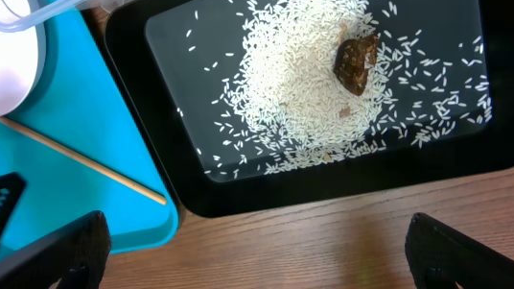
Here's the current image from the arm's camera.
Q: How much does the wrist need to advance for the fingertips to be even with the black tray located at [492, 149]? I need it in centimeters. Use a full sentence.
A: Only counting the approach direction, the black tray located at [492, 149] is forward of the fingertip plane by 13 centimeters.
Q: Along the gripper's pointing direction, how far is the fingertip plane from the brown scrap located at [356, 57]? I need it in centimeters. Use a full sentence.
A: The gripper's remaining advance to be level with the brown scrap located at [356, 57] is 14 centimeters.
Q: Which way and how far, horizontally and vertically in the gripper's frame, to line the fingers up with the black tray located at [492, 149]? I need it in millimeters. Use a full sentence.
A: To center the black tray located at [492, 149] on the tool axis, the gripper moves 178 millimeters right and 49 millimeters down.
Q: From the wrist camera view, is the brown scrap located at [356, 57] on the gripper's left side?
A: Nope
